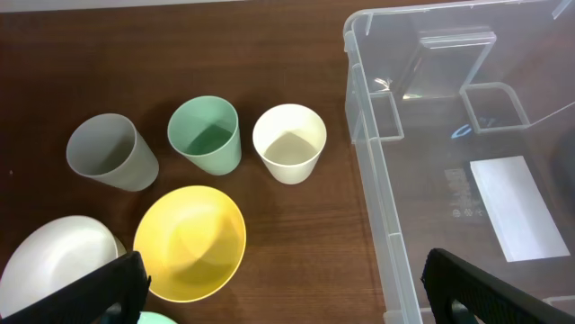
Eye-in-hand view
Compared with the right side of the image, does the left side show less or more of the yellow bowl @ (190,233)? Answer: More.
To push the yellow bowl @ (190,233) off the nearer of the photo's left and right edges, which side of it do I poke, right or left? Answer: Right.
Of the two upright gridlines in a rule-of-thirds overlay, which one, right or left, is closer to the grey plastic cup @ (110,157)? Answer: Left.
